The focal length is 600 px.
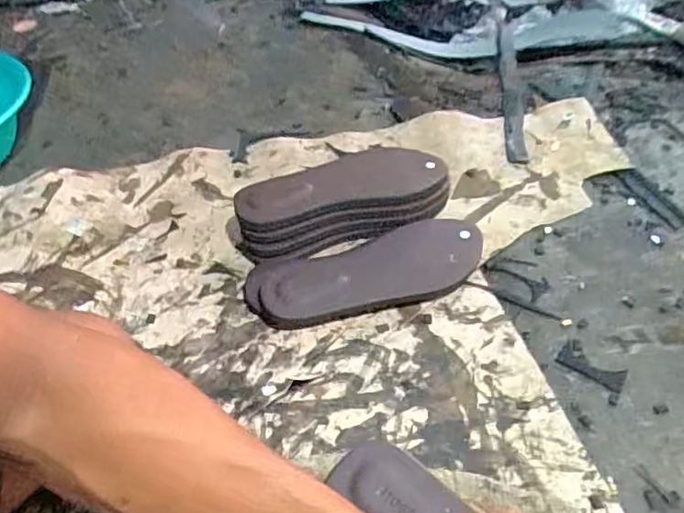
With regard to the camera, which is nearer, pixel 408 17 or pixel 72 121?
pixel 72 121

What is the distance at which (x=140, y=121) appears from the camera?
2.999 feet

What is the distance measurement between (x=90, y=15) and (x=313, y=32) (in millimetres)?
469

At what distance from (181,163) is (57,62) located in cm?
42.5

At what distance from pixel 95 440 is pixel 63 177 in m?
0.592

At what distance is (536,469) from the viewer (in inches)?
20.36

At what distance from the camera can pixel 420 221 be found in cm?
70.0

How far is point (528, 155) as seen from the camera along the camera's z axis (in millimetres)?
815

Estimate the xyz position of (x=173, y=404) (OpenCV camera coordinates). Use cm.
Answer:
(-9.1, 8.0, 32.4)

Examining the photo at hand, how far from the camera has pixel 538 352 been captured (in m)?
0.603

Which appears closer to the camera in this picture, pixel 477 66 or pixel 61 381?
pixel 61 381

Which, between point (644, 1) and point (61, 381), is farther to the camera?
point (644, 1)

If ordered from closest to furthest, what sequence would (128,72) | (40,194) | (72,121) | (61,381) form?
(61,381) < (40,194) < (72,121) < (128,72)

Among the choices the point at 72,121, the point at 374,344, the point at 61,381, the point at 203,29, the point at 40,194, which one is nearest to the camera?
the point at 61,381

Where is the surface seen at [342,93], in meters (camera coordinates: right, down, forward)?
(0.003, -0.255, 0.950)

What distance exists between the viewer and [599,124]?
2.804 ft

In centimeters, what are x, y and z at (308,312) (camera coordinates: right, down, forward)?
(-3.4, 5.9, 62.8)

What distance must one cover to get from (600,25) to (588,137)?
301 millimetres

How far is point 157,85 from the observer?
0.994 meters

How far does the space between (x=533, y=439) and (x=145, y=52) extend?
929 mm

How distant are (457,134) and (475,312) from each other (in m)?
0.297

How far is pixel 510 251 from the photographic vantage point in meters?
0.701

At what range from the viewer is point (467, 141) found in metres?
0.824
